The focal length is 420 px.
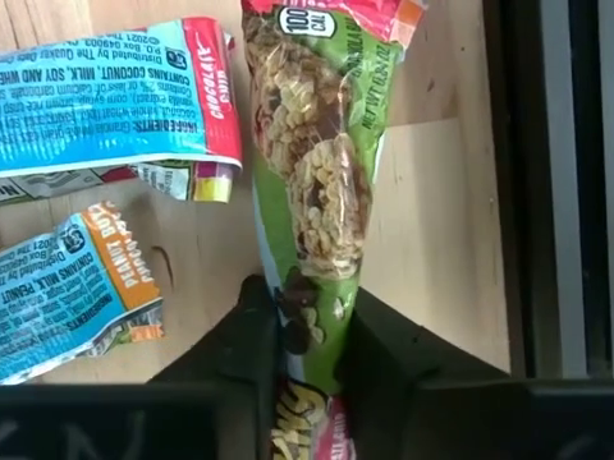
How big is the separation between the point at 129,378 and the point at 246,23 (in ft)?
0.30

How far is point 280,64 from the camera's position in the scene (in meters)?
0.09

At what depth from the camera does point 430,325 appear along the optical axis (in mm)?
118

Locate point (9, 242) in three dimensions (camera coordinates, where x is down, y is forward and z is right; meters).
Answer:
(0.003, 0.098, -0.075)

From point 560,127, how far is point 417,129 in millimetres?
31

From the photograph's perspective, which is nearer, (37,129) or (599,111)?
(37,129)

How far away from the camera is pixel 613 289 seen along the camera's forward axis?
0.10 meters

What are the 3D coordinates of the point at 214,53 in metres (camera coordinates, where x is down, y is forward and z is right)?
(-0.039, 0.089, -0.020)

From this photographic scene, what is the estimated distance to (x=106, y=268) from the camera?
0.09m

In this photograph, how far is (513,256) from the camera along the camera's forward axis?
116mm

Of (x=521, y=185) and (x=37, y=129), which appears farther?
(x=521, y=185)

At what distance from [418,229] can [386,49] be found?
0.05 metres

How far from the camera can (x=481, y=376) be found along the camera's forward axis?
63 mm

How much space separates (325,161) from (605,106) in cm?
6.5

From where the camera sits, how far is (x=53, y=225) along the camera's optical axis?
0.327 ft

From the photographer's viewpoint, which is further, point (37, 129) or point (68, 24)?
point (68, 24)

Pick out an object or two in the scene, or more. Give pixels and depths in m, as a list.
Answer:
- green-wrapped granola bar (329, 153): 0.084 m

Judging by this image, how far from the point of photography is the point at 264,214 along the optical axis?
89 millimetres
